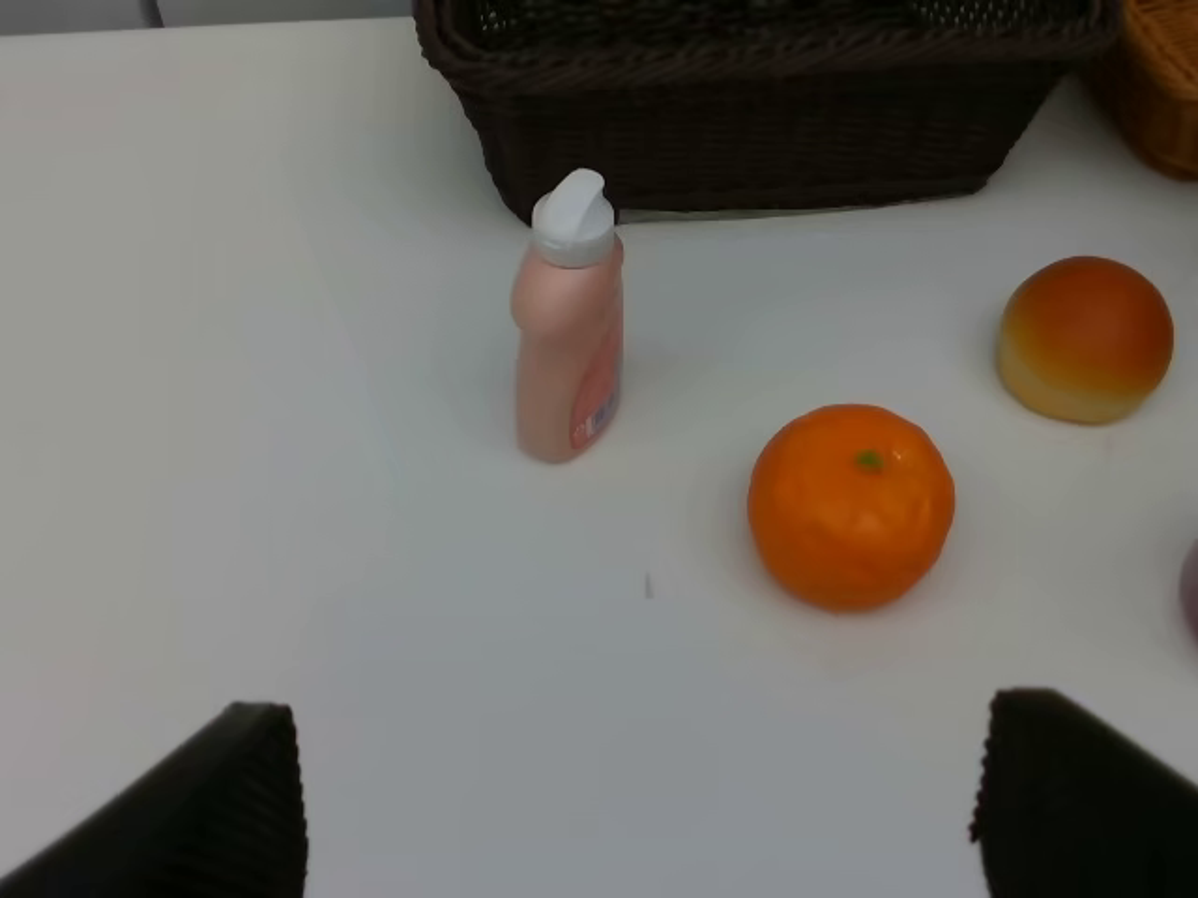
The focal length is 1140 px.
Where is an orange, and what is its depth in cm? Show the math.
Position in the image: (850, 491)
Edge pixels: (805, 415), (896, 598)
Span in pixels = √((896 - 805)² + (598 - 415)²) = 204 px
Real span ≈ 7.2 cm
Depth = focal length · real span / span in pixels = 1140 · 7.2 / 204 = 40.2 cm
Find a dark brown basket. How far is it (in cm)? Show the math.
Position in the image: (704, 103)
Edge pixels: (465, 110), (1036, 110)
Span in pixels = 1036 - 465 = 571 px
Real span ≈ 24.8 cm
Depth = focal length · real span / span in pixels = 1140 · 24.8 / 571 = 49.5 cm
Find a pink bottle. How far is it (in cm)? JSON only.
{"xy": [568, 294], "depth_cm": 38.9}
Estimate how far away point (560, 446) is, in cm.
44.5
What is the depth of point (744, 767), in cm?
37.8
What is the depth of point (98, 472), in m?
0.443
